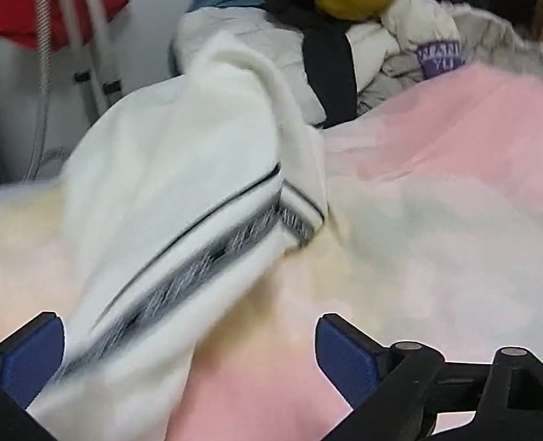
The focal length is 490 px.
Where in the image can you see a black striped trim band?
(217, 255)

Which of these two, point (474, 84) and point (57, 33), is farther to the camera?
point (57, 33)

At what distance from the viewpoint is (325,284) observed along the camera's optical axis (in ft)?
1.155

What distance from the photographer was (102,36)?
104.9 cm

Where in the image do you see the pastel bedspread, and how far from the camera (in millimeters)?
(478,220), 381 millimeters

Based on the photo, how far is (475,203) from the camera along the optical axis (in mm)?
395

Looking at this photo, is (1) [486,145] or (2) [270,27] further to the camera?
(2) [270,27]

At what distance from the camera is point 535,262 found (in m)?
0.339

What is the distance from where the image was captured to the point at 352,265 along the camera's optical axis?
367mm

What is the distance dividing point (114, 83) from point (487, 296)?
3.392 ft

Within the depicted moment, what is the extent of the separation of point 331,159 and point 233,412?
27.1 centimetres

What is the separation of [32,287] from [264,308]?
0.176 metres

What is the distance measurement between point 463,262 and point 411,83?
2.228ft

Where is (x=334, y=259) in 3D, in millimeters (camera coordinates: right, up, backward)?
(48, -30, -371)

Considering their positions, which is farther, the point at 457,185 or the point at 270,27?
the point at 270,27

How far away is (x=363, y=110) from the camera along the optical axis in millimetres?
924

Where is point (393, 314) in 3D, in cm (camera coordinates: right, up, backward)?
(8.6, -6.5, -32.7)

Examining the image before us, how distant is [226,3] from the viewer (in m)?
1.125

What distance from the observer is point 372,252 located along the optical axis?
376mm
